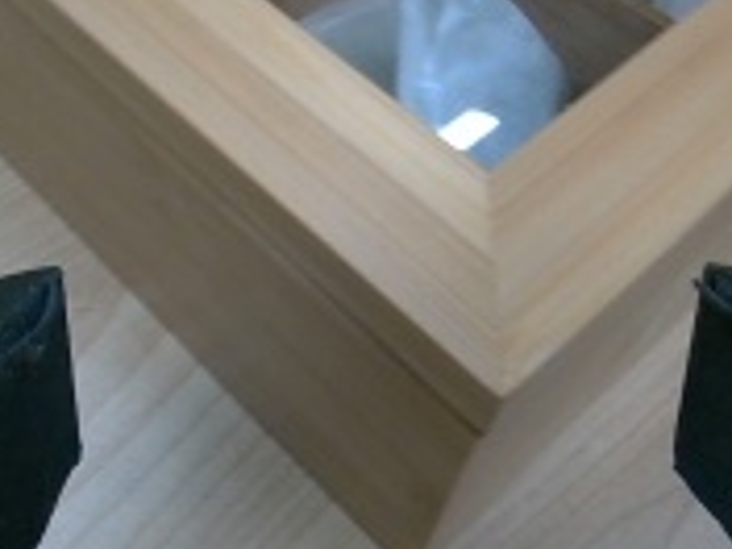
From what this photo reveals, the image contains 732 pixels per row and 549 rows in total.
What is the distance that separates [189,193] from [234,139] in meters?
0.020

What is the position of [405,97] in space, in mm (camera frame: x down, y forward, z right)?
(-29, 151, 6)

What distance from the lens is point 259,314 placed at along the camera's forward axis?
152 millimetres

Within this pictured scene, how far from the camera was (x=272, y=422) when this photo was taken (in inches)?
7.27

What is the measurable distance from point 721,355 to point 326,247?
0.050 metres

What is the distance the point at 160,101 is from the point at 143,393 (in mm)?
84

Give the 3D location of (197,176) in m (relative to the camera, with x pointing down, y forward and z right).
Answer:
(-0.015, 0.138, -0.026)

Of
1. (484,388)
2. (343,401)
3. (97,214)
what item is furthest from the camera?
(97,214)

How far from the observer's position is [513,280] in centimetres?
11.9

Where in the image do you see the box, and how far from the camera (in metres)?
(455, 297), 0.117 metres

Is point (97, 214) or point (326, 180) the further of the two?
point (97, 214)

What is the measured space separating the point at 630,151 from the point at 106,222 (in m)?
0.109

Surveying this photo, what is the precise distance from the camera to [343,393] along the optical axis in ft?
0.469

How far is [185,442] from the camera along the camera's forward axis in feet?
0.623

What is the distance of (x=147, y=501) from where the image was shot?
0.599ft

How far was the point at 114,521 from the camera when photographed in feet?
0.589

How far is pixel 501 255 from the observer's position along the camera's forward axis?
0.396 feet

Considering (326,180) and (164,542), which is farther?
(164,542)
